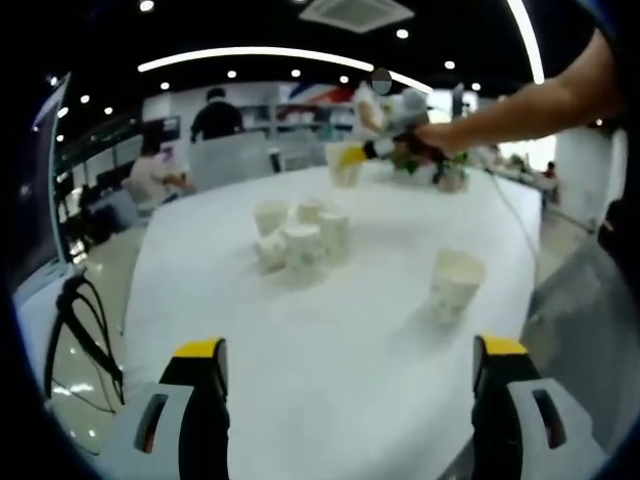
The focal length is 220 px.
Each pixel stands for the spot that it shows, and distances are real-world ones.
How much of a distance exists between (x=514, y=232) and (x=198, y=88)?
5.63 metres

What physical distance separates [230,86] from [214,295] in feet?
17.85

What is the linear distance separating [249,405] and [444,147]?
0.46 m

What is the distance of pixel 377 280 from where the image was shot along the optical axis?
33.2 centimetres

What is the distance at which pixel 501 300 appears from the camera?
9.96 inches

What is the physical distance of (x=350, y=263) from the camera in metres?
0.38

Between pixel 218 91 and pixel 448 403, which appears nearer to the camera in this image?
pixel 448 403

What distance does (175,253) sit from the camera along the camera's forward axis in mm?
444

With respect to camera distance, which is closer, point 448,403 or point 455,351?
point 448,403

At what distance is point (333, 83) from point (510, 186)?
5794mm

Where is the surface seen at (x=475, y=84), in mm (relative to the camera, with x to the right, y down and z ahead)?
(3570, -3809, 3167)

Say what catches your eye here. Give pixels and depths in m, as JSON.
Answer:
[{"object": "desk", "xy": [340, 344], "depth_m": 0.234}, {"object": "single cup", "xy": [454, 282], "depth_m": 0.201}]

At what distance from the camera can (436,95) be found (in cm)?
430.8

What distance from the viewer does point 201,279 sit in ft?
1.16

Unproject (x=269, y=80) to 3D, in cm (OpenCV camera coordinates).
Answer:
(-135.4, -393.6, 423.8)

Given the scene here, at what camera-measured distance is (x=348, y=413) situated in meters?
0.16

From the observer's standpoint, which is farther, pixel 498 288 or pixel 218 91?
pixel 218 91

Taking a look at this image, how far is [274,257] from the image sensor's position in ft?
1.16
